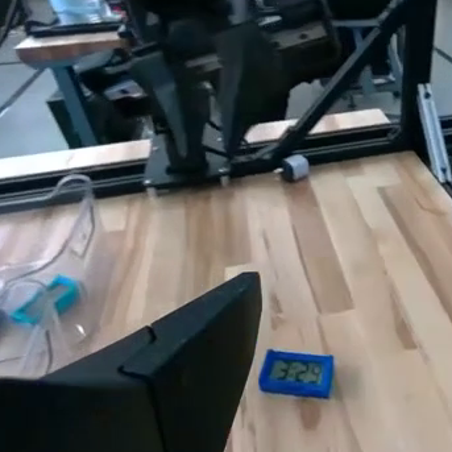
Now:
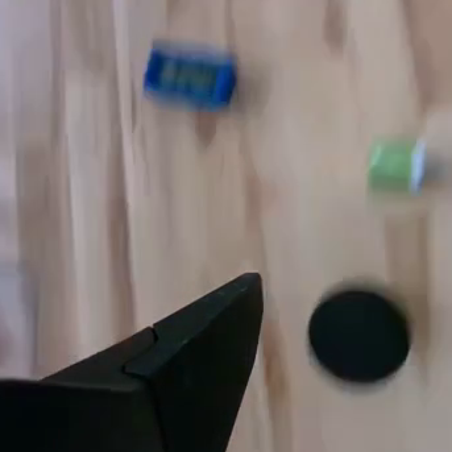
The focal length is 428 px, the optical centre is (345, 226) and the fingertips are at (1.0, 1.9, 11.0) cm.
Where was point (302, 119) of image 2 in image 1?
[393, 401]
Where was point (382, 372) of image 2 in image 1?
out of view
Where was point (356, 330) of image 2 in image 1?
out of view
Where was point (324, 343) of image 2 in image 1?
out of view
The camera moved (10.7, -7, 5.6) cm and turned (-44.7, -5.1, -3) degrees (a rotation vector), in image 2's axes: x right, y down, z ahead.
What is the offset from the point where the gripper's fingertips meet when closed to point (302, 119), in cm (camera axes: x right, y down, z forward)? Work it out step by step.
Match in image 1: (393, 401)
Lens distortion: small
Without the rotation = (393, 401) rotated by (44.7, 5.1, 3) degrees = (434, 53)
Disparity in x = 434 - 302 = 132 px
Pixels from centre = 434 - 345 = 89 px
Depth = (focal length * move right - pixels from centre * move ahead) / disparity = (428 * 10.7 - 89 * 5.6) / 132 = (4579.6 - 498.4) / 132 = 4081.2 / 132 = 30.9 cm
Right of the camera = (x - centre x) * depth / focal length = (302 - 345) * 30.9 / 428 = -3.1 cm
Down from the camera = (y - centre y) * depth / focal length = (119 - 226) * 30.9 / 428 = -7.7 cm
From the fingertips = (right, down, depth) - fingertips = (-3.1, -7.7, 30.9) - (1.0, 1.9, 11.0) = (-4.1, -9.6, 19.9) cm
Is that point where the fingertips would close? no
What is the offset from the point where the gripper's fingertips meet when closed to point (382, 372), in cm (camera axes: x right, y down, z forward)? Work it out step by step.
Match in image 1: out of view, so can't triangulate
Estimated depth ≈ 18.5 cm
Right of the camera = (x - centre x) * depth / focal length = (382 - 345) * 18.5 / 428 = 1.6 cm
Down from the camera = (y - centre y) * depth / focal length = (372 - 226) * 18.5 / 428 = 6.3 cm
From the fingertips = (right, down, depth) - fingertips = (1.6, 6.3, 18.5) - (1.0, 1.9, 11.0) = (0.6, 4.4, 7.5) cm
Is that point where the fingertips would close? no
